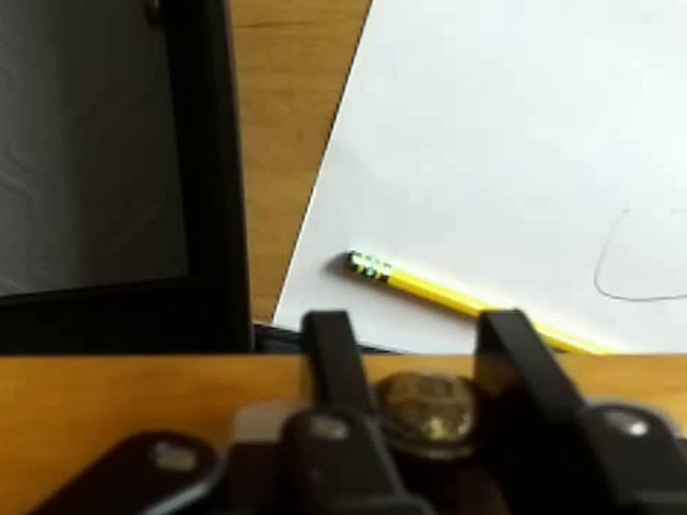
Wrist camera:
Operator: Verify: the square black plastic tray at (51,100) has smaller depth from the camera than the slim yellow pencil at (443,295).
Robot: Yes
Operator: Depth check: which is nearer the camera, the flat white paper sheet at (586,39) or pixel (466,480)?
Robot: Pixel (466,480)
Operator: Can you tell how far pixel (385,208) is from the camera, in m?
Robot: Approximately 0.355 m
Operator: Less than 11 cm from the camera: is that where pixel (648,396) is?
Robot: No
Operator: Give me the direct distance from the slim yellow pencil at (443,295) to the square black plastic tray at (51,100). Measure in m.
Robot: Approximately 0.146 m
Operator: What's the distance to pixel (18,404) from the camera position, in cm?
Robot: Approximately 17.1 cm
